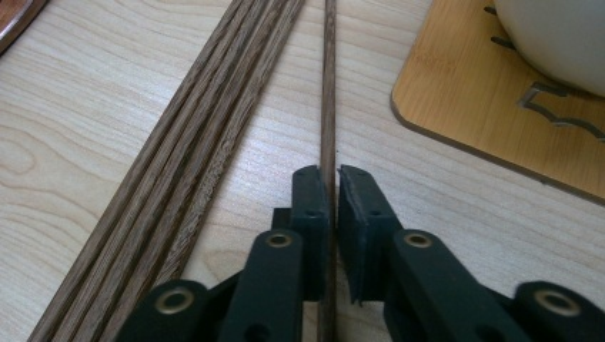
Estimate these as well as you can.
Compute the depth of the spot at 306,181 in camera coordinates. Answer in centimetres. approx. 9.1 centimetres
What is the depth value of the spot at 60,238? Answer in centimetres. approx. 11.5 centimetres
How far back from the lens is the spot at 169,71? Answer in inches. approx. 5.4 inches
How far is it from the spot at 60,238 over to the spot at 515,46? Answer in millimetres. approx. 189 millimetres
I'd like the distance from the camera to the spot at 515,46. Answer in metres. approx. 0.120 metres
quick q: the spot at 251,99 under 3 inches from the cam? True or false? false
